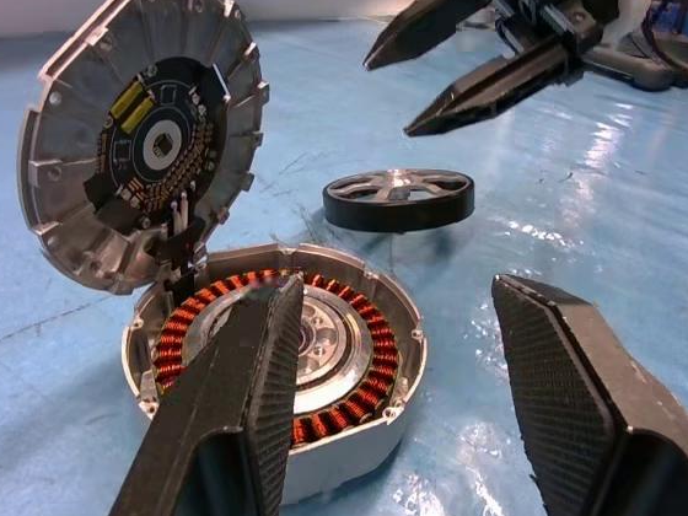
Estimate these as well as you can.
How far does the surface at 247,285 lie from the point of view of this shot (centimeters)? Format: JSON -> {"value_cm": 18.0}
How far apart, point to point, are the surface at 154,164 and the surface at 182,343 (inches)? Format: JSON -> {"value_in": 2.2}
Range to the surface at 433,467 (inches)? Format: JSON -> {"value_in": 6.2}
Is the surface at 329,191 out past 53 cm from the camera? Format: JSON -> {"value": false}
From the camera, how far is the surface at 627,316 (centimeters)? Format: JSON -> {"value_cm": 23.5}
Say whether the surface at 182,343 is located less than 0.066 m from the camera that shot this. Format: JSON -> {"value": false}
